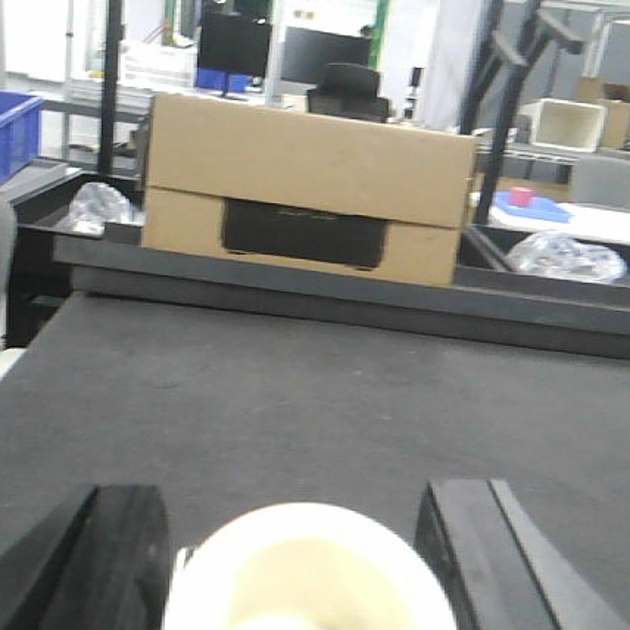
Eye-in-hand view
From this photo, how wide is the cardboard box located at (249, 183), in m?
0.209 metres
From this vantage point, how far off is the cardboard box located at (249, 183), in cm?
100.4 centimetres
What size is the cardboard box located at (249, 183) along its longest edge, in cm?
44.4 centimetres
